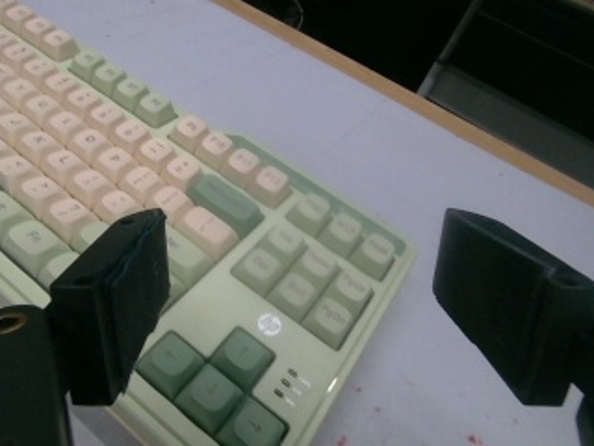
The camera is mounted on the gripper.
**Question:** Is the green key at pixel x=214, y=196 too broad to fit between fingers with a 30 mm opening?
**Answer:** no

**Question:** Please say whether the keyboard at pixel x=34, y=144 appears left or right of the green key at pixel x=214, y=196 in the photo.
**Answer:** left

